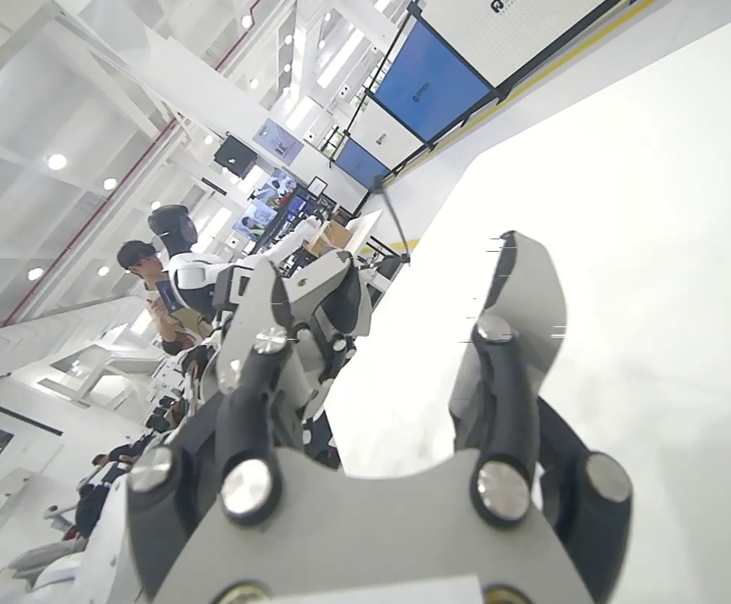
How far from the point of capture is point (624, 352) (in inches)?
8.27

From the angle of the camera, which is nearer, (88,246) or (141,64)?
(141,64)

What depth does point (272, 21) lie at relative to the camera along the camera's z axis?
15.375 ft

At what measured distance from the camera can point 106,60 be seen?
3.389 m

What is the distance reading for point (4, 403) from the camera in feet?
16.800

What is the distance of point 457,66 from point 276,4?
3917 mm

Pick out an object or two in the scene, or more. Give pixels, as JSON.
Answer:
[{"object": "zip tie", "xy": [392, 217]}]

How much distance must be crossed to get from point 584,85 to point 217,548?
2313mm

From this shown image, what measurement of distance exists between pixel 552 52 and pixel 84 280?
282.69 inches

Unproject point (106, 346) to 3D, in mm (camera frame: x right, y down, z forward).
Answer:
(-4267, 687, 5896)

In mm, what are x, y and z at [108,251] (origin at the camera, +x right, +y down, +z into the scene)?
(-4311, -905, 5787)

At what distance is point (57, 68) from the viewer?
3.499 metres

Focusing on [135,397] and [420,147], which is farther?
[135,397]

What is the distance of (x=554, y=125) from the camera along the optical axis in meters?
0.429

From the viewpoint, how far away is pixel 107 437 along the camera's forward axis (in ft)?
17.904

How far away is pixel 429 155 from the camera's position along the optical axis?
3.495 m

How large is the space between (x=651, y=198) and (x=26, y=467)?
23.181 ft

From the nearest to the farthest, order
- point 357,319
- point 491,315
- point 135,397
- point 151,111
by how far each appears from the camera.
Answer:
point 491,315
point 357,319
point 151,111
point 135,397
